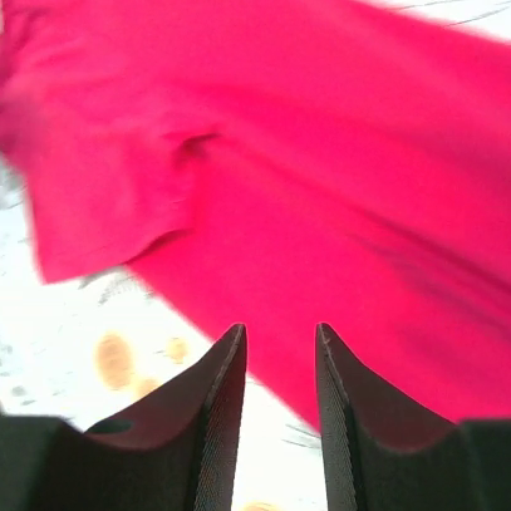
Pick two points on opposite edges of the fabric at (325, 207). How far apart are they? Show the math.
True size ≈ 19.5 cm
Opposite edges: (272, 388), (385, 10)
Size in pixels = sqrt((385 - 272)^2 + (388 - 10)^2) = 395 px
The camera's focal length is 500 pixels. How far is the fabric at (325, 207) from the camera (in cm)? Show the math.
Distance from the camera = focal length * true size / size in pixels = 500 * 19.5 / 395 = 24.7 cm
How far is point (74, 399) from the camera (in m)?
0.347
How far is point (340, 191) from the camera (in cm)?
24.0
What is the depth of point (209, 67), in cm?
27.4
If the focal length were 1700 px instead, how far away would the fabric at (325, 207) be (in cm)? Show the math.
Distance from the camera = focal length * true size / size in pixels = 1700 * 19.5 / 395 = 83.9 cm
